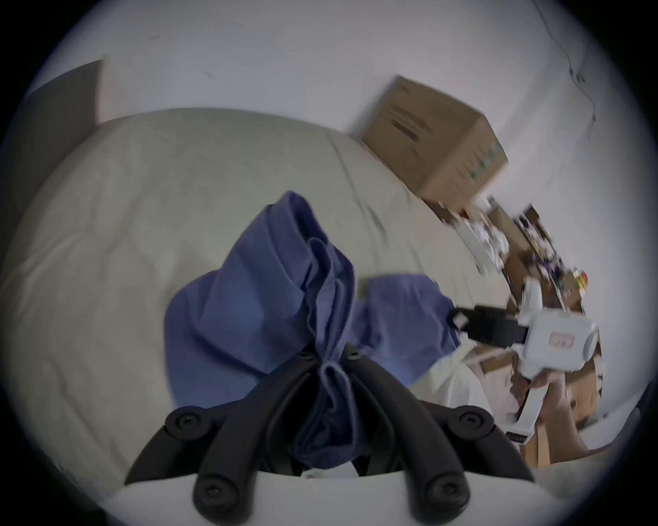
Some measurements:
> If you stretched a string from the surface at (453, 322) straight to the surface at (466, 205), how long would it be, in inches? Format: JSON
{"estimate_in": 45.7}
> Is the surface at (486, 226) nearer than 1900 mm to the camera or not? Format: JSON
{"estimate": true}
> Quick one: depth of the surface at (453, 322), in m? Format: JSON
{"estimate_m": 0.244}
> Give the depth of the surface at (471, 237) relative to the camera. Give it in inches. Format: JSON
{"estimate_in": 27.7}
